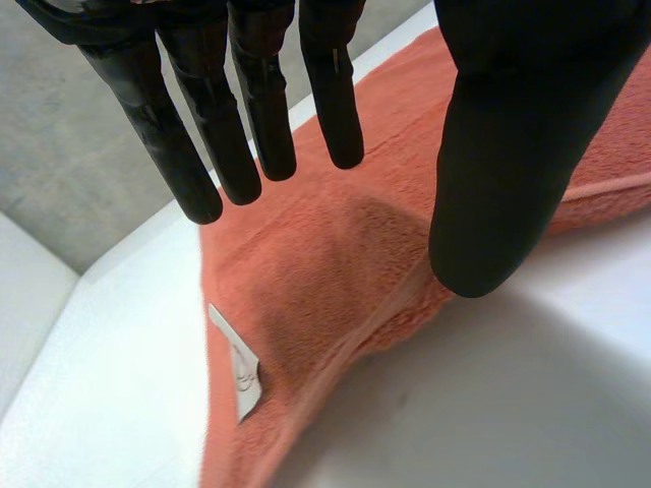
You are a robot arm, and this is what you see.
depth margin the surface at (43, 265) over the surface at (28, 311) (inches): 3
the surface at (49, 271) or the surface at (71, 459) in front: surface at (71, 459)
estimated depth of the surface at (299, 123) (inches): 22
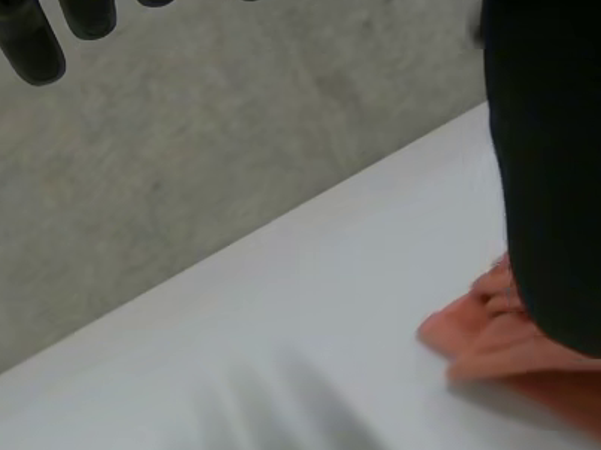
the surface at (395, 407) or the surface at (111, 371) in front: surface at (395, 407)
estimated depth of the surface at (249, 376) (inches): 14
